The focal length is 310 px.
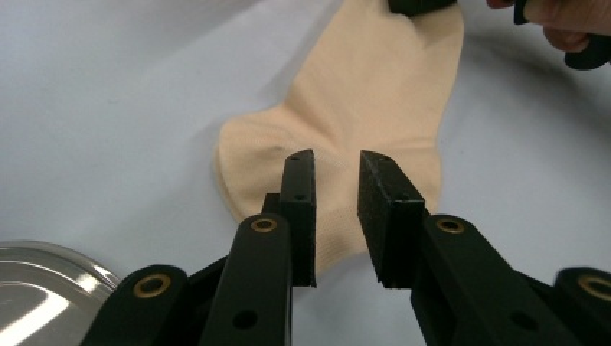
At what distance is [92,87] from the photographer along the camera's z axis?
0.426 ft

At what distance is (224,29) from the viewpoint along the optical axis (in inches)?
6.32

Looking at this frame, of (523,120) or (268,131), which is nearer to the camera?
(268,131)

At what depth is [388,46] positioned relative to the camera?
0.596ft

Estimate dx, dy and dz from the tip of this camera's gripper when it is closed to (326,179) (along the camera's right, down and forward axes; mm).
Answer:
(-1, 1, 17)

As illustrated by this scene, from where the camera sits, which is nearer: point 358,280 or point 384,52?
point 358,280

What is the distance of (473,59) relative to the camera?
214 mm

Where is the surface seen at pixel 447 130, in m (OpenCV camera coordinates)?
(0.083, -0.025, 0.182)

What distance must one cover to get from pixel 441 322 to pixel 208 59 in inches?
5.63

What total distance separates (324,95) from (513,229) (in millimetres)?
126

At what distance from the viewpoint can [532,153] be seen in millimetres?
196

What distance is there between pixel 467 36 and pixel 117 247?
247 millimetres

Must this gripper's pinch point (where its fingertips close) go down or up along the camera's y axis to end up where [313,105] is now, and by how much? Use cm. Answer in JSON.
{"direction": "up", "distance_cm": 3.2}

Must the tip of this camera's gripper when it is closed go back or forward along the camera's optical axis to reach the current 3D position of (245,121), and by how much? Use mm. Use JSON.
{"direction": "forward", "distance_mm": 25}

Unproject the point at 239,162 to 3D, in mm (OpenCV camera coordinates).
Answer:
(-25, -4, 119)

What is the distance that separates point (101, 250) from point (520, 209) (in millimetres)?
205

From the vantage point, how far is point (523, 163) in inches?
7.49

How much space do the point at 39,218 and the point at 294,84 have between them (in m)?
0.110

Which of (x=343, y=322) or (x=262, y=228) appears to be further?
(x=343, y=322)

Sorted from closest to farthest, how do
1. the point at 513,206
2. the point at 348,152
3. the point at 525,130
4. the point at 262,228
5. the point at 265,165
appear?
the point at 262,228 < the point at 265,165 < the point at 348,152 < the point at 513,206 < the point at 525,130

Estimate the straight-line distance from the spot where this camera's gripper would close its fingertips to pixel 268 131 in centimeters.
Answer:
3.5

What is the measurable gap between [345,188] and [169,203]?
71 mm

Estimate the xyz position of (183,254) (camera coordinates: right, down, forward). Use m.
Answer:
(-0.046, 0.031, 0.117)

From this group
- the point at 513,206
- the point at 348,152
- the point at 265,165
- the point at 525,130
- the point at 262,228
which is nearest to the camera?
the point at 262,228

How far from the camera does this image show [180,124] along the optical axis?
135 millimetres

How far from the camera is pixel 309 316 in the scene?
0.401ft

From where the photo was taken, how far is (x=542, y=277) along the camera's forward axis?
6.40 inches
